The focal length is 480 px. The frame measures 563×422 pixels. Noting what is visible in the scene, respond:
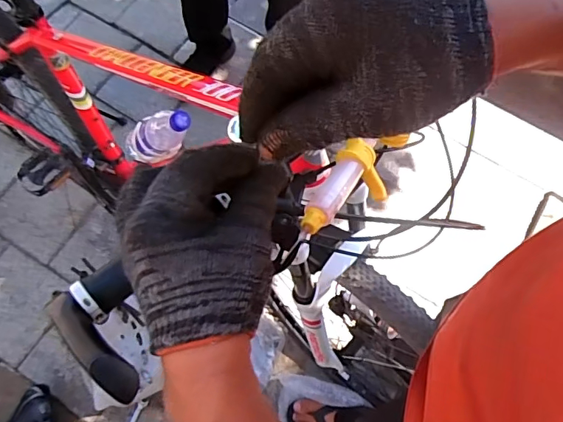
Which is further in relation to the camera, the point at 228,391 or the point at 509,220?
the point at 509,220

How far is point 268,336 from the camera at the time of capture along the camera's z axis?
1226 mm

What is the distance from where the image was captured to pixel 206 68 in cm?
155.4

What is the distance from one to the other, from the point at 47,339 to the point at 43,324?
0.135ft

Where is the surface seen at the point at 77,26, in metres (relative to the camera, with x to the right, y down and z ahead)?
(-0.671, -0.607, 1.583)

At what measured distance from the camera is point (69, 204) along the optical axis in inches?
55.07

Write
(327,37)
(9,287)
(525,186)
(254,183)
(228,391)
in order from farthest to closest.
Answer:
(525,186), (9,287), (254,183), (228,391), (327,37)

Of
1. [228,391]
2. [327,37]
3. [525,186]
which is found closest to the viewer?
[327,37]

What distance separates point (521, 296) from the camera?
33.7 cm

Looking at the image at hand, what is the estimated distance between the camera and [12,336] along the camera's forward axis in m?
1.28

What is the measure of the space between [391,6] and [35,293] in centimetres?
134.2

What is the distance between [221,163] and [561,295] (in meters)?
0.22

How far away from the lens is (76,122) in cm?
102.4

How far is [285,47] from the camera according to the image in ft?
0.79

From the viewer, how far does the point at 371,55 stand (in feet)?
0.77

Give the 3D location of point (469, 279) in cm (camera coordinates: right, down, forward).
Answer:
(59.5, 21.8, 152.7)

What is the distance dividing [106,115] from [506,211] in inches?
50.20

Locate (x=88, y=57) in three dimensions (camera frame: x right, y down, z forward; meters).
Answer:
(-0.294, -0.235, 0.735)

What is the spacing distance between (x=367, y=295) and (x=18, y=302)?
1.04m

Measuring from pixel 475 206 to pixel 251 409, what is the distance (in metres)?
1.42

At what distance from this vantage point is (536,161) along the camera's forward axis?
146.5 cm

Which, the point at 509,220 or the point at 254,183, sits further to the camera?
the point at 509,220

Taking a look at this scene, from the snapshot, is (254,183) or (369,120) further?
(254,183)
